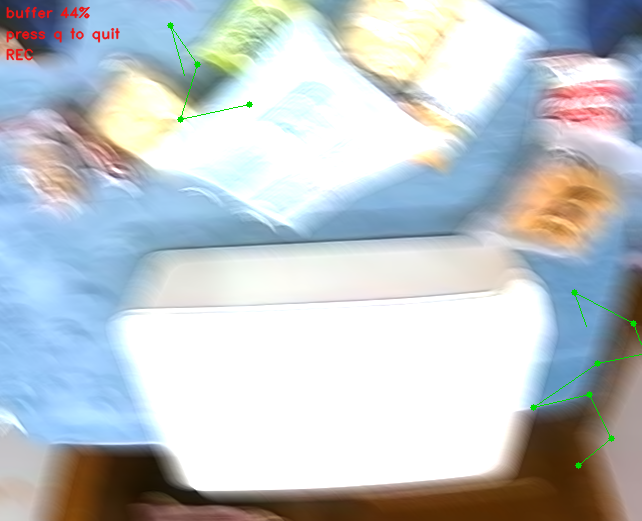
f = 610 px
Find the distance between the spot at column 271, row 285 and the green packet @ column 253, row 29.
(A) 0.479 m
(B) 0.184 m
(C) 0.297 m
(B) 0.184 m
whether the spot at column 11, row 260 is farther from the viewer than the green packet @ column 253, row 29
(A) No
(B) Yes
(B) Yes
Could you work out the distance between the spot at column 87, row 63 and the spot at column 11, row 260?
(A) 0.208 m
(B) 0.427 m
(A) 0.208 m
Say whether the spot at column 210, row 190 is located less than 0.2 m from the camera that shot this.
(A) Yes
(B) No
(B) No
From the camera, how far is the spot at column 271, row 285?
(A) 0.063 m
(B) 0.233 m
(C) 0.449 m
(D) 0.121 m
(C) 0.449 m
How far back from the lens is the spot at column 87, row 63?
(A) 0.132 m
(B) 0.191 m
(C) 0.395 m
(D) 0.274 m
(C) 0.395 m
